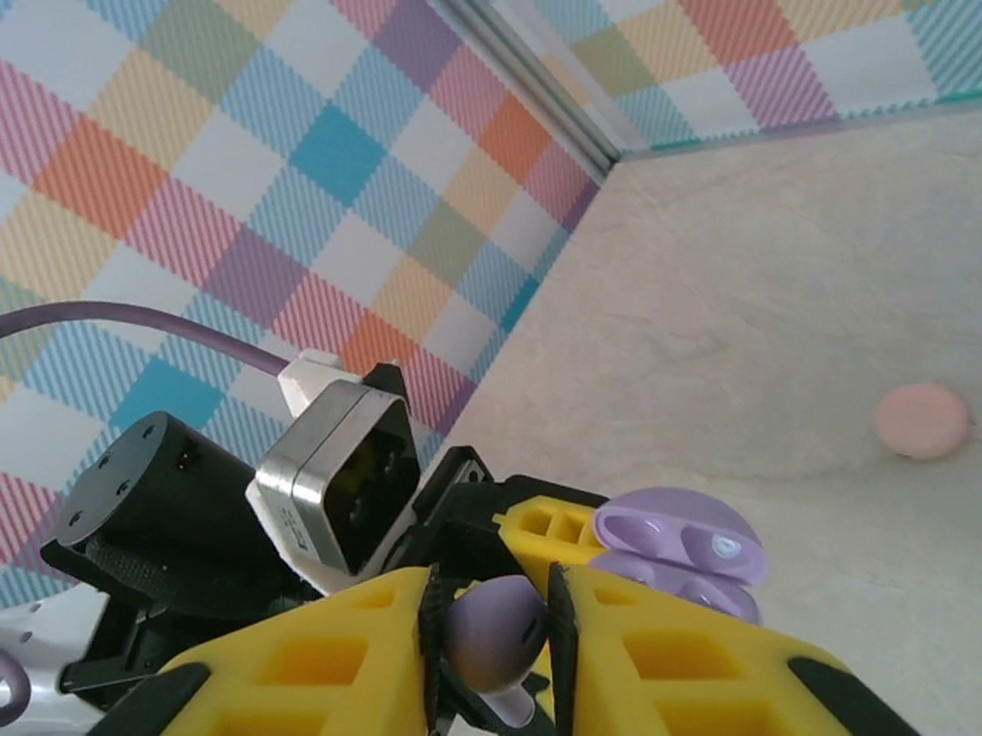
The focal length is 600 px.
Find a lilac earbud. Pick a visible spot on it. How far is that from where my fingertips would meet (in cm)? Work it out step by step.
Where the fingertips would meet: at (493, 597), depth ≈ 9.3 cm
Lilac earbud: at (496, 627), depth ≈ 8.4 cm
Ahead = object depth − fingertip depth = 8.4 − 9.3 = -0.9 cm
Right of the fingertips ≈ 0.0 cm
Down from the fingertips ≈ 0.1 cm
Total distance = √(ahead² + right² + down²) = √((-0.9)² + 0.0² + 0.1²) = 0.9 cm
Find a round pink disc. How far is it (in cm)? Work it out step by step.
Position in the image: (922, 420)
Edge pixels: (922, 384), (922, 459)
Size in the image = 459 − 384 = 75 px
Real size ≈ 4.8 cm
Distance from the camera = focal length × real size ÷ size in the image = 600 × 4.8 ÷ 75 = 38.4 cm
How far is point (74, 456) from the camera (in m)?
0.632
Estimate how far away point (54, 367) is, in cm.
61.1
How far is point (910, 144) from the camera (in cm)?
49.5
